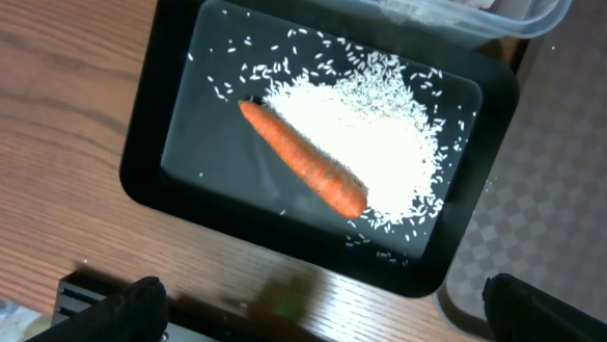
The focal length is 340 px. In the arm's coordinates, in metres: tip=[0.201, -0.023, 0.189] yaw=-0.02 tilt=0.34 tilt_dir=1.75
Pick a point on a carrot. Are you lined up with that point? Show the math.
Carrot: at (331, 182)
Where the gripper would land: (337, 191)
Error right in the picture ~ -0.004 m
Error up in the picture ~ 0.007 m
Picture right, in the arm's axes = (cos(yaw), sin(yaw)) = (cos(-0.02), sin(-0.02)) = (1.000, -0.020)
Picture up, in the arm's axes = (-sin(yaw), cos(yaw)) = (0.020, 1.000)
Move = error right * picture right + error up * picture up = -0.004 * (1.000, -0.020) + 0.007 * (0.020, 1.000) = (-0.004, 0.007) m
Target = tip + move = (0.201, -0.023) + (-0.004, 0.007) = (0.197, -0.016) m
Length of the move = sqrt((-0.004)**2 + 0.007**2) = 0.008 m
Lined up (within 0.02 m)? 0.008 < 0.02, so yes
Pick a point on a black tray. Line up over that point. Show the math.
Black tray: at (231, 199)
Where the gripper would land: (337, 191)
Error right in the picture ~ -0.095 m
Error up in the picture ~ -0.015 m
Picture right, in the arm's axes = (cos(yaw), sin(yaw)) = (cos(-0.02), sin(-0.02)) = (1.000, -0.020)
Picture up, in the arm's axes = (-sin(yaw), cos(yaw)) = (0.020, 1.000)
Move = error right * picture right + error up * picture up = -0.095 * (1.000, -0.020) + (-0.015) * (0.020, 1.000) = (-0.095, -0.013) m
Target = tip + move = (0.201, -0.023) + (-0.095, -0.013) = (0.106, -0.036) m
Length of the move = sqrt((-0.095)**2 + (-0.013)**2) = 0.096 m
Lined up before the move (within 0.02 m)? 0.096 >= 0.02, so no
